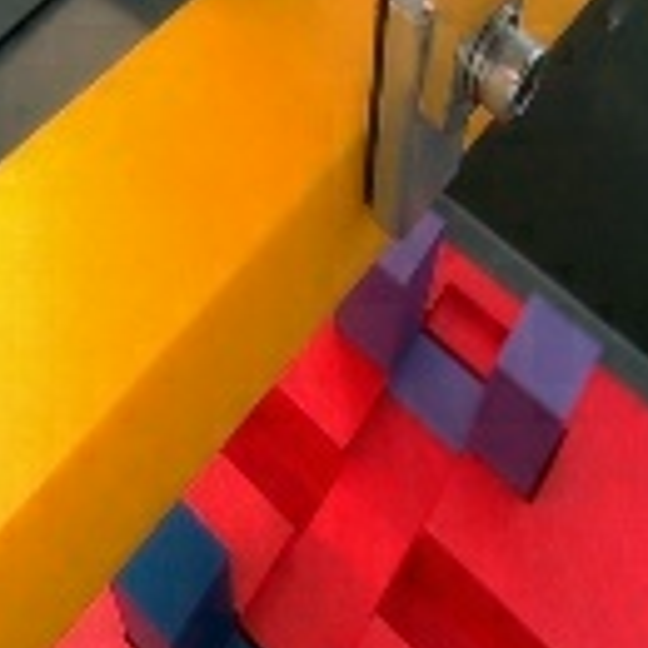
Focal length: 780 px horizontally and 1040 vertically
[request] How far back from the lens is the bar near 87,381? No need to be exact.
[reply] 4 in
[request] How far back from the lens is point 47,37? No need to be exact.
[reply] 19 in
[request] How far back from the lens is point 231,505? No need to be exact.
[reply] 13 in
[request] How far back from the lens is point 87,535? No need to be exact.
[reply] 4 in
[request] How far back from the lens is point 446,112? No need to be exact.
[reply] 4 in
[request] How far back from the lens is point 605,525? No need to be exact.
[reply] 13 in
